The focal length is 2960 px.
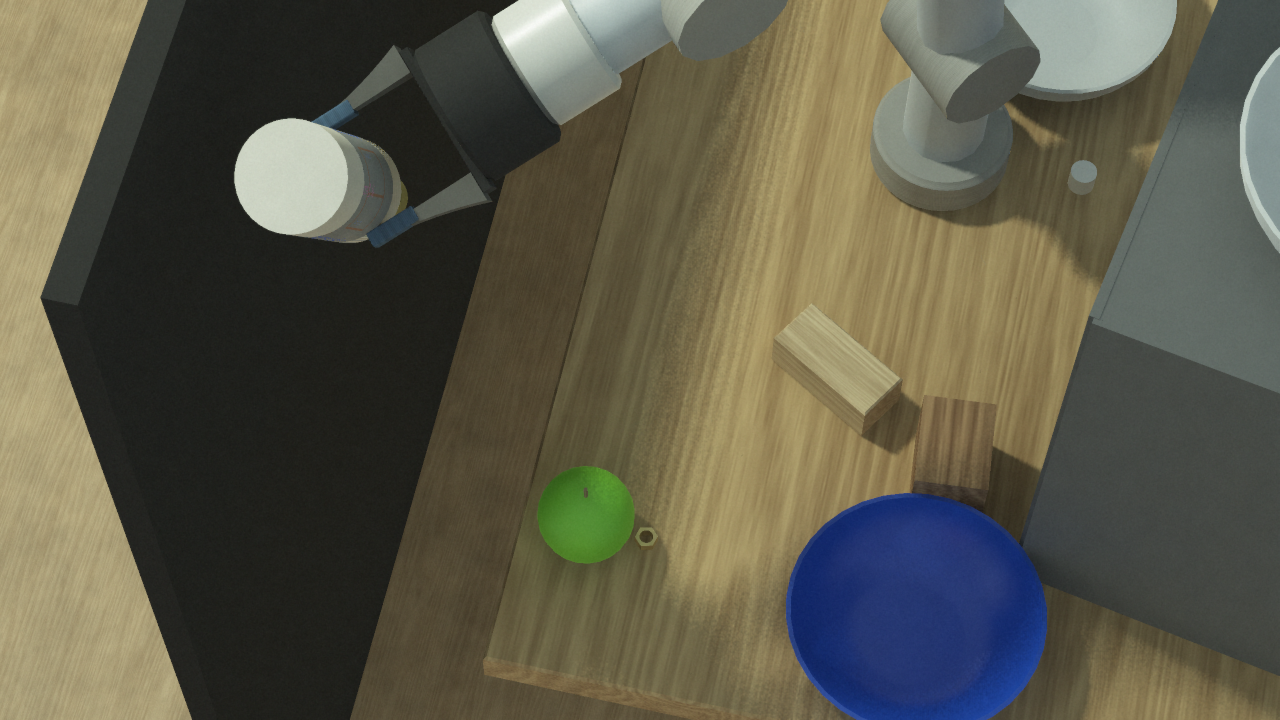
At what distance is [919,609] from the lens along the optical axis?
6.138ft

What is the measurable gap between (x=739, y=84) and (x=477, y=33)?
0.478m

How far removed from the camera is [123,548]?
266.8 cm

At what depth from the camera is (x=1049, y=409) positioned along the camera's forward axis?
194.1 centimetres

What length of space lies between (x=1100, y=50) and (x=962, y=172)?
16.1 cm

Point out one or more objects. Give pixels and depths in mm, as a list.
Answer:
- nut [646, 532]: 1894 mm
- block [836, 369]: 1916 mm

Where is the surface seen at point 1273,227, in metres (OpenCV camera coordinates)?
(0.330, -0.069, 1.543)

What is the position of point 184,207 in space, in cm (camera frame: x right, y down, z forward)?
(-25.9, -8.7, 168.1)

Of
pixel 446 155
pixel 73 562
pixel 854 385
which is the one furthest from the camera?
pixel 73 562

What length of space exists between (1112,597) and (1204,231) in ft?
1.087

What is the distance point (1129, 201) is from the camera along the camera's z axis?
2.013 metres

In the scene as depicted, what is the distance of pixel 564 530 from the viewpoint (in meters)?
1.846

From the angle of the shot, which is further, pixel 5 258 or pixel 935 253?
pixel 5 258

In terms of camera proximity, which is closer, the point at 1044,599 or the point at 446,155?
the point at 1044,599

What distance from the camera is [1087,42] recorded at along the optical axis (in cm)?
206.7

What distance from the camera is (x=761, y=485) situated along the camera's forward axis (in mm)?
1914

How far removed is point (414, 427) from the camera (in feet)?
8.598

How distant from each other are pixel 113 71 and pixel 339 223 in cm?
140.5
